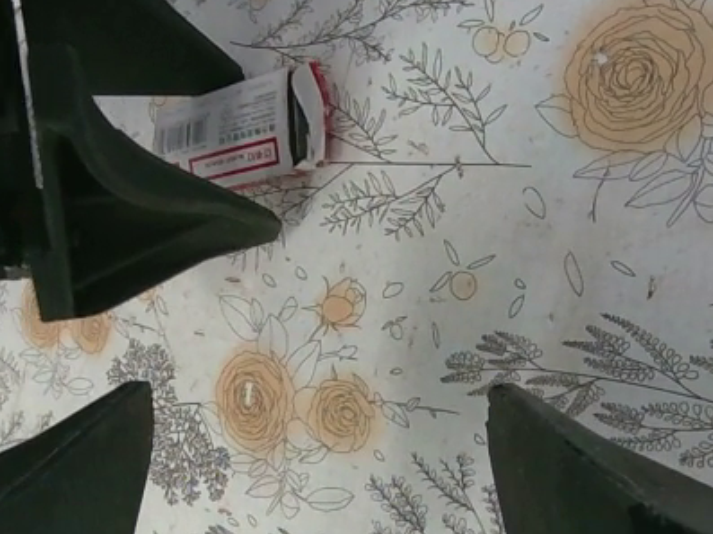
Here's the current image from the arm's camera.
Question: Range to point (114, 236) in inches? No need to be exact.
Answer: About 8 inches from the camera.

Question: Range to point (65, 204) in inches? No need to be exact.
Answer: About 7 inches from the camera.

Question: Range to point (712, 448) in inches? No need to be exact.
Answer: About 7 inches from the camera.

